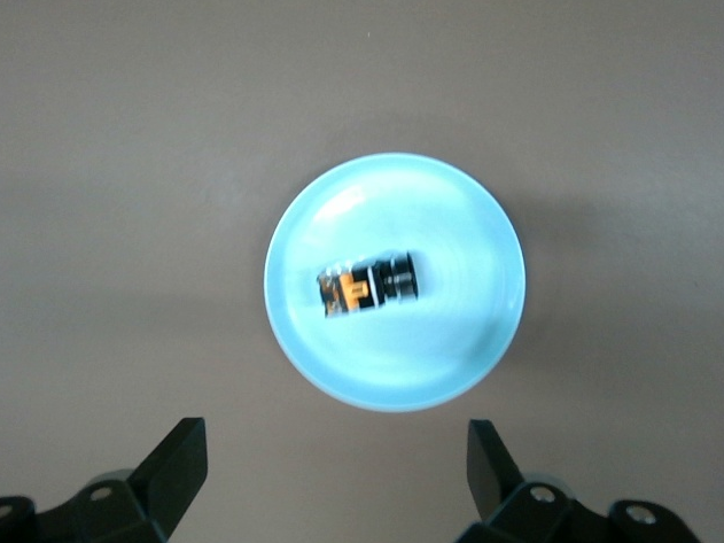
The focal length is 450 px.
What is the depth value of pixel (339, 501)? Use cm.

36.5 centimeters

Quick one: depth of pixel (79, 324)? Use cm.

35.8 centimeters

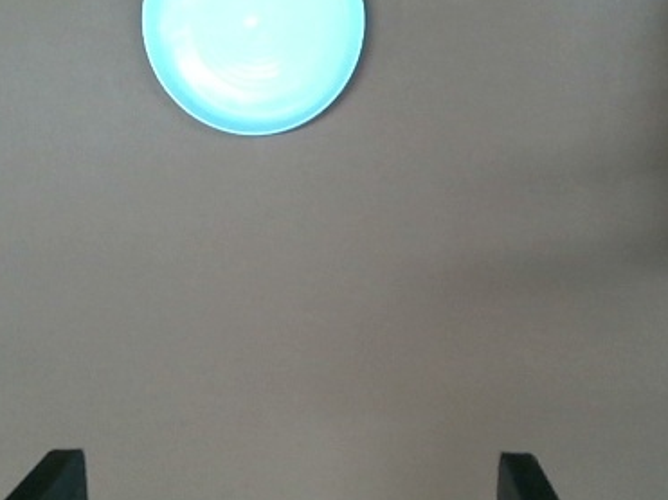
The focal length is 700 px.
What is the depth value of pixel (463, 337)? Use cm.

63.2 centimeters

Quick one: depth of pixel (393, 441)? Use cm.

65.5 centimeters

